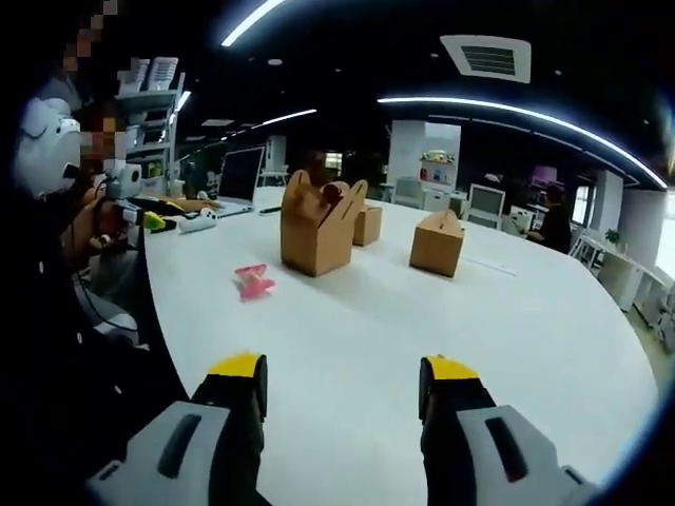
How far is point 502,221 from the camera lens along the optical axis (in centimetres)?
222.5

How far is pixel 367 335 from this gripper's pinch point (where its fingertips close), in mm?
126

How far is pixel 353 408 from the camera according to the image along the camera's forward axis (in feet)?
0.510

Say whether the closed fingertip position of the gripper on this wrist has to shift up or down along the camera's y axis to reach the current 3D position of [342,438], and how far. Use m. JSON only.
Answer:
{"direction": "down", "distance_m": 0.085}

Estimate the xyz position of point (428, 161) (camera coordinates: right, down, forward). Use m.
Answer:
(1.572, -1.704, 3.628)

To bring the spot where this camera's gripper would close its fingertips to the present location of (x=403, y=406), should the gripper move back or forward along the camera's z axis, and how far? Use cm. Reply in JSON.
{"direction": "forward", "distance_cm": 2.9}

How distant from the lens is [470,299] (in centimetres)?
32.4

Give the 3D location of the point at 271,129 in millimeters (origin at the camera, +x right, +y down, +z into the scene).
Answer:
(-1931, -3396, 5125)

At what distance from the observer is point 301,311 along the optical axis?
0.281 m

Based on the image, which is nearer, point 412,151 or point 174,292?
point 174,292

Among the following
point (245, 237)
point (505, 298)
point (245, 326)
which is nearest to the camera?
point (245, 326)

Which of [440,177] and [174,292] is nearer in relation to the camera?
[174,292]

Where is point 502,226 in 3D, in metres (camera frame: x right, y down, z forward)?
(1.968, -0.352, 2.226)

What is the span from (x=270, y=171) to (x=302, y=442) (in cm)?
637.9

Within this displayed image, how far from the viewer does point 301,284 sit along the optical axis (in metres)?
0.348

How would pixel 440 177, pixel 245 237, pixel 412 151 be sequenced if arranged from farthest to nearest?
pixel 412 151 → pixel 440 177 → pixel 245 237

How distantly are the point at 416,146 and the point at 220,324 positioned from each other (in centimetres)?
557.7

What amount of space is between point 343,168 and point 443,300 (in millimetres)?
5430

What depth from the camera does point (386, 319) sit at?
27.7 centimetres

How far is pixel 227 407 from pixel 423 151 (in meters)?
4.408

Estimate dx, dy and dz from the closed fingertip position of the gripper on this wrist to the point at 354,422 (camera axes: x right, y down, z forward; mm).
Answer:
(-2, 80, 15)

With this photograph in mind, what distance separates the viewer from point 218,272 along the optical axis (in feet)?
1.164

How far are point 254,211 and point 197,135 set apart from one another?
5971mm

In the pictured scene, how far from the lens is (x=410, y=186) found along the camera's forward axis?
10.569 ft

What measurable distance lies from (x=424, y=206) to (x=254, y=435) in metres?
3.400

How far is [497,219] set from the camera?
7.065 ft

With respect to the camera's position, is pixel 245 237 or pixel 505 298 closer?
pixel 505 298
